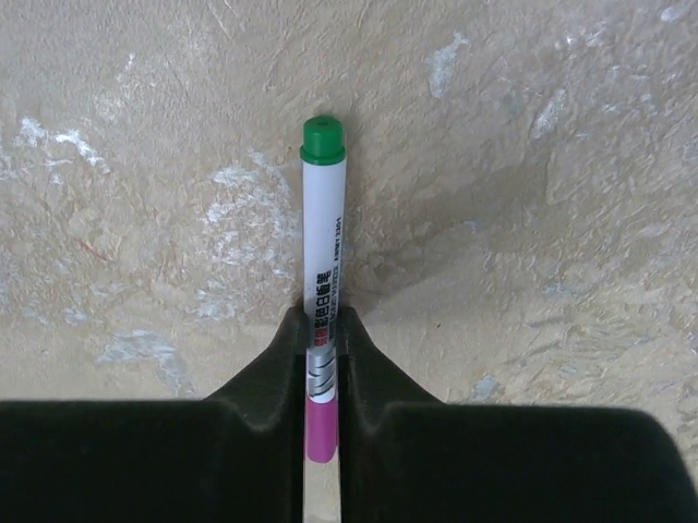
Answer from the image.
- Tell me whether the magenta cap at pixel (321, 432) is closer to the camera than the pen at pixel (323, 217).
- No
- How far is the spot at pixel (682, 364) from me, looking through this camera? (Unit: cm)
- 16.4 centimetres
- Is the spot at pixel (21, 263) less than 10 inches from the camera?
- Yes
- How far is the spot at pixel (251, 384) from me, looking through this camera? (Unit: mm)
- 85 millimetres
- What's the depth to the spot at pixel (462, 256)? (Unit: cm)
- 13.4 centimetres
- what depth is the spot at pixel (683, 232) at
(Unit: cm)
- 12.8 centimetres
